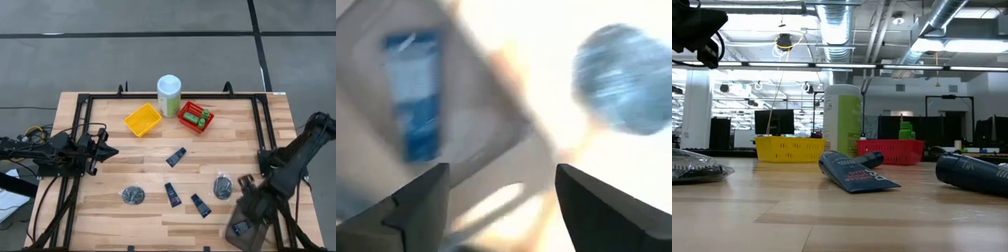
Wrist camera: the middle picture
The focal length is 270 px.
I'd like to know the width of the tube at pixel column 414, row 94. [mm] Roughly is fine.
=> Just about 40 mm.
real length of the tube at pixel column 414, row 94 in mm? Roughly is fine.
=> About 108 mm, I think.
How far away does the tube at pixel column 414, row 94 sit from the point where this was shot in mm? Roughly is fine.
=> Roughly 216 mm from the viewpoint.
